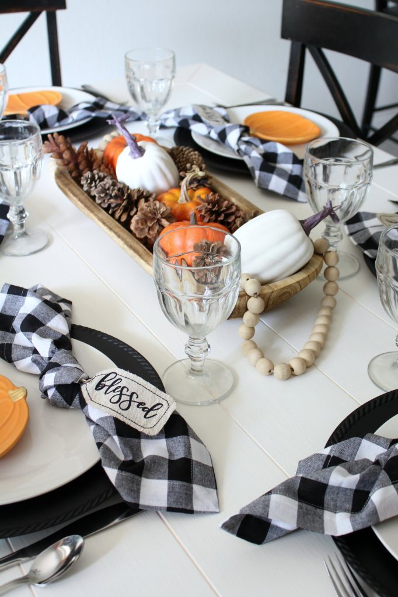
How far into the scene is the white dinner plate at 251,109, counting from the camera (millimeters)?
1603 millimeters
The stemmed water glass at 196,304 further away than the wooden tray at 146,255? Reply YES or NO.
NO
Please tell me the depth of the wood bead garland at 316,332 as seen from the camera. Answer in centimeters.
106.1 centimeters
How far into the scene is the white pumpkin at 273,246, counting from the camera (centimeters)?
106.2 centimeters
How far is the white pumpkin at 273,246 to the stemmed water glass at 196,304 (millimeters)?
167 millimeters
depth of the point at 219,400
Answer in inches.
38.7 inches
